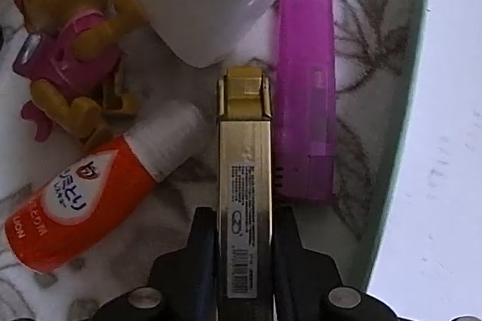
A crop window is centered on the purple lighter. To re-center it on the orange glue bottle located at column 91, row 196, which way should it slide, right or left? Left
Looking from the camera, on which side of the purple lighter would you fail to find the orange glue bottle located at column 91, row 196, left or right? Right
